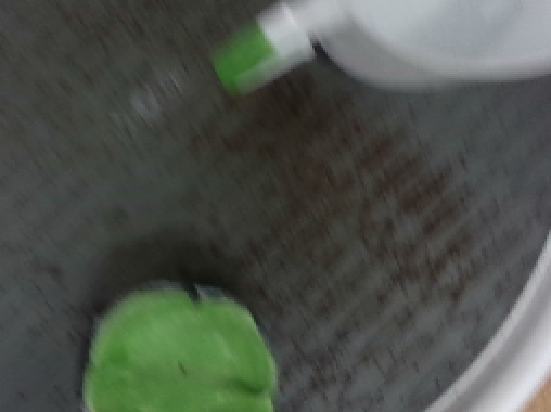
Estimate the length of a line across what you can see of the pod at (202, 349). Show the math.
True size ≈ 4.5 cm
Opposite edges: (92, 349), (267, 349)
Size in pixels = 267 - 92 = 175 px
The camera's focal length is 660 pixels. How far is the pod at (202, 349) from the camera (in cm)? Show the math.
Depth = focal length × true size / size in pixels = 660 × 4.5 / 175 = 17.0 cm
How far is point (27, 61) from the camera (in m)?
0.22
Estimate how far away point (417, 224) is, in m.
0.21
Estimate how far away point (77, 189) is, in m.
0.22
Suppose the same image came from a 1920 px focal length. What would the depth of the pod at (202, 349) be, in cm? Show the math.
Depth = focal length × true size / size in pixels = 1920 × 4.5 / 175 = 49.4 cm
